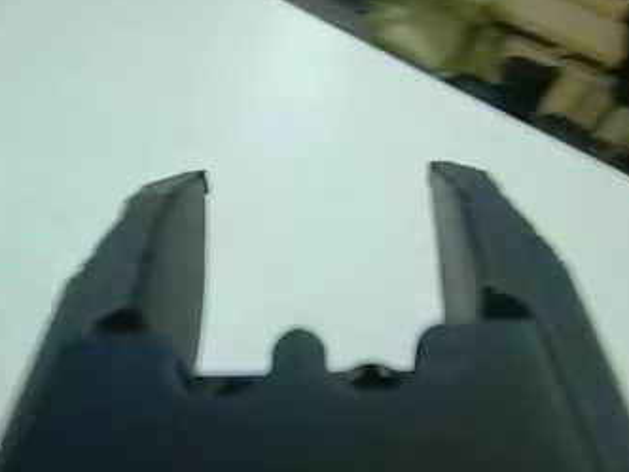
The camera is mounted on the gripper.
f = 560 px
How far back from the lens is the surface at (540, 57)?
Approximately 2.407 metres.
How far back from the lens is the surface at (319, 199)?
Approximately 0.410 metres.
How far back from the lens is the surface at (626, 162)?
Approximately 2.269 metres.
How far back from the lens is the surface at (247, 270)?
Approximately 0.340 metres.
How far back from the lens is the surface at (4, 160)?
Approximately 0.363 metres.
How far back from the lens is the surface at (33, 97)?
Approximately 0.425 metres.
